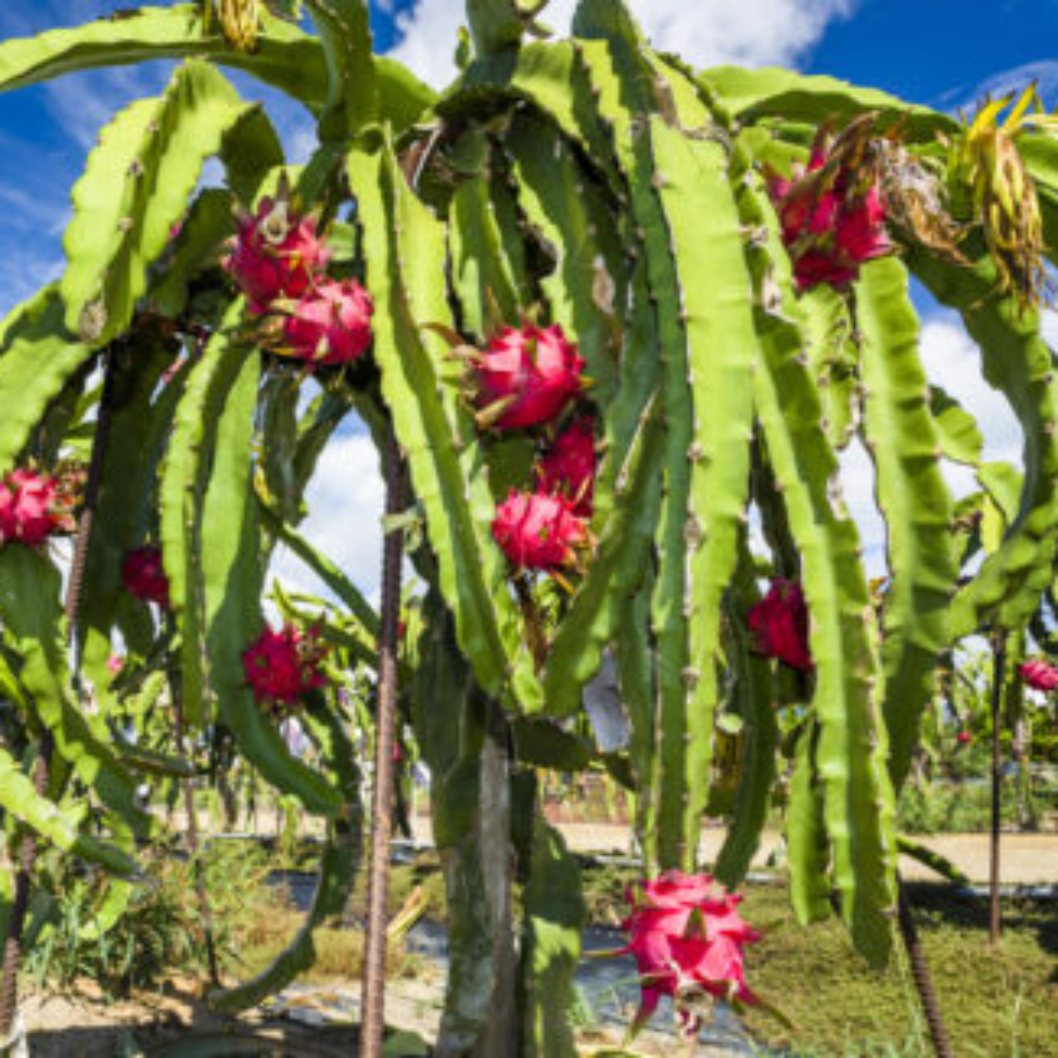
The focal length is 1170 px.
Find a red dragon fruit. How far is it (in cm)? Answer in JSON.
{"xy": [688, 945], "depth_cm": 86.8}
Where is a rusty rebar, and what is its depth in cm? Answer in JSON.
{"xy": [997, 786], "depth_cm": 289.2}
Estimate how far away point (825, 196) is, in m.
1.050
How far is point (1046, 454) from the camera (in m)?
1.108
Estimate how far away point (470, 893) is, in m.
1.269
